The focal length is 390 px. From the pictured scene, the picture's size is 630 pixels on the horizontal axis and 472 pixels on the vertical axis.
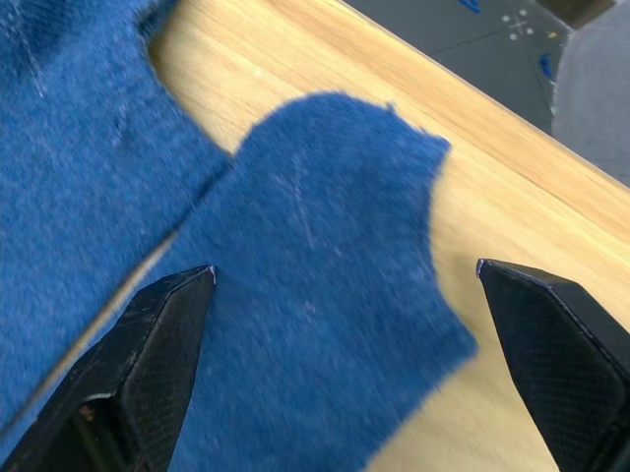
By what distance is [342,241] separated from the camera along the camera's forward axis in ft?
0.349

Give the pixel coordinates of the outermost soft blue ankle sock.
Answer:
(325,285)

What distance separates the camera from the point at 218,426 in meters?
0.099

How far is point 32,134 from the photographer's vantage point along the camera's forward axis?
0.095m

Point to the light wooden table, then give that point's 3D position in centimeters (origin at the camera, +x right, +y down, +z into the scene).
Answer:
(513, 197), at (6.2, -1.1, 12.1)

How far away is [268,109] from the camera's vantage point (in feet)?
0.362

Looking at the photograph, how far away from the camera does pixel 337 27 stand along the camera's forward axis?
0.380 ft

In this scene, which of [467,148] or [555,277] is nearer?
[555,277]

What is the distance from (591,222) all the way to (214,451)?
0.135 m

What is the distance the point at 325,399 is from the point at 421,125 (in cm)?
8.4

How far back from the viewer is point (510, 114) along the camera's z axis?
124 millimetres

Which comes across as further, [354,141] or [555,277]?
[354,141]

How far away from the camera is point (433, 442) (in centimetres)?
11.0

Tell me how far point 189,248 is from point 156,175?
21 mm

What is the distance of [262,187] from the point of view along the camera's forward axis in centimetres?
10.6

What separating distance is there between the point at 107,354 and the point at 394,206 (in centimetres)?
7.9

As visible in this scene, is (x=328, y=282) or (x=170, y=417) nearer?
(x=170, y=417)

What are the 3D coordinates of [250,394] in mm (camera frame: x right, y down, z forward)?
(-17, 43, 100)

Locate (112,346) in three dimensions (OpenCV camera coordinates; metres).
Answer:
(-0.035, 0.019, 0.064)
